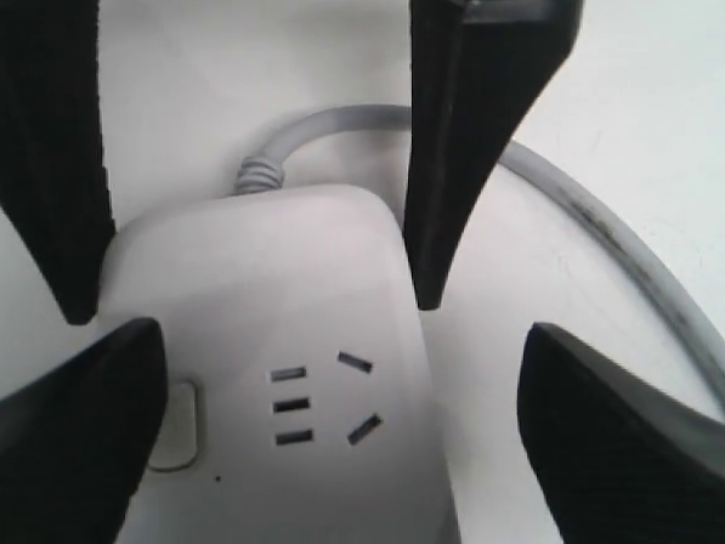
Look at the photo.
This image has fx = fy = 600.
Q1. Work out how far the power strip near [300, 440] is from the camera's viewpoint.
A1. about 11.9 centimeters

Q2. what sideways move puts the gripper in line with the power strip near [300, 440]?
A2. 0.8 centimeters to the left

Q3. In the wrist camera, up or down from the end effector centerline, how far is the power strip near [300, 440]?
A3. 0.8 centimeters down

